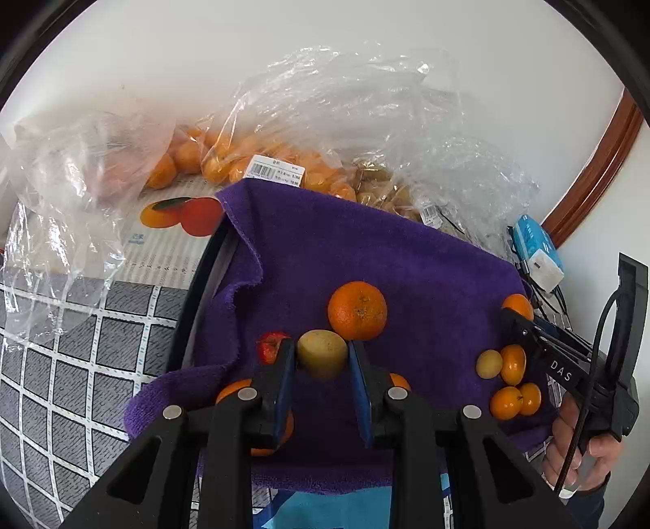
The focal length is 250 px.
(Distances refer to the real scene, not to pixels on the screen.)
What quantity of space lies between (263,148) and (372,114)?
0.424ft

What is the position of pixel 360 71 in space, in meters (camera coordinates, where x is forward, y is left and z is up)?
(0.183, -0.040, 0.213)

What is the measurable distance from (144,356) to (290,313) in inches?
4.10

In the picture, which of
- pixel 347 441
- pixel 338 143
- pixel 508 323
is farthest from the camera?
pixel 338 143

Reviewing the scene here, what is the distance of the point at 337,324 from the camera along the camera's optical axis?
0.158m

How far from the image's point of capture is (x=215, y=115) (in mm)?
207

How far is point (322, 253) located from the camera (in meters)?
0.207

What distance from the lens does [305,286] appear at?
187 millimetres

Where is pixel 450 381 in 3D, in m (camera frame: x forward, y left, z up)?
(0.174, -0.106, -0.081)

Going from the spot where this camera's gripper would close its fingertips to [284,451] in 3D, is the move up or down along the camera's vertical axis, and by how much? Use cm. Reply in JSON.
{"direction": "down", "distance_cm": 6.2}

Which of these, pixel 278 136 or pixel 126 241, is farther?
pixel 278 136

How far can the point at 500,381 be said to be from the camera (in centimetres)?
18.6

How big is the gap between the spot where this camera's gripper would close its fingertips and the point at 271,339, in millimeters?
29

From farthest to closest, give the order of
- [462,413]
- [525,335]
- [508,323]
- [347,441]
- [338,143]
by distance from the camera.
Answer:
[338,143] → [508,323] → [525,335] → [347,441] → [462,413]

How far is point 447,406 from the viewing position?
0.528 ft

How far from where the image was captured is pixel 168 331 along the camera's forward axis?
138 millimetres

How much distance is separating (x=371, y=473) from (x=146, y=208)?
27.3cm

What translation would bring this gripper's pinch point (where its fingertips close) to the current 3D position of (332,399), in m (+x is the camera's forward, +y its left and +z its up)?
(0.015, -0.008, -0.039)

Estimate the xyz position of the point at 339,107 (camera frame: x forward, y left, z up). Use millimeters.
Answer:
(224, -21, 191)

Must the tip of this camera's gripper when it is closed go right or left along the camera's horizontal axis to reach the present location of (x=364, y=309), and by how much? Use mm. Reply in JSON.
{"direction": "right", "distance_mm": 28}

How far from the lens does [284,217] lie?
0.650ft

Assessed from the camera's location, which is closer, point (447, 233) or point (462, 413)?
point (462, 413)

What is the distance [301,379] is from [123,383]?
0.117m

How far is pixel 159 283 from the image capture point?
0.157m

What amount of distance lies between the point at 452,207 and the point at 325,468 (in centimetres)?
28.2

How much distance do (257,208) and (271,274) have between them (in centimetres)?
5.5
